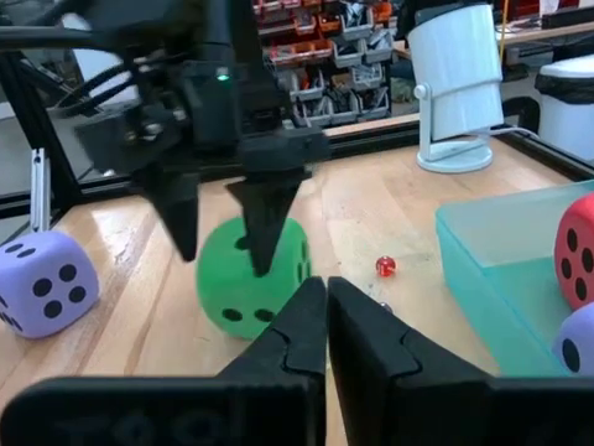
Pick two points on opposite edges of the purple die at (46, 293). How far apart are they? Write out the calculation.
Actual span ≈ 9.7 cm
Edge pixels: (14, 241), (66, 325)
Apparent span = sqrt((66 - 14)^2 + (325 - 241)^2) = 99 px
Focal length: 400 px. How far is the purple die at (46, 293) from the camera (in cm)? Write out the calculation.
Depth = focal length * actual span / apparent span = 400 * 9.7 / 99 = 39.2 cm
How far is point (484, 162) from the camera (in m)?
0.550
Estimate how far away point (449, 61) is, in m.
0.494
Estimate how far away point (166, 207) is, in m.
0.335
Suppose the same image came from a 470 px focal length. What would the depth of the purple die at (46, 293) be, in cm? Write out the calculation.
Depth = focal length * actual span / apparent span = 470 * 9.7 / 99 = 46.1 cm
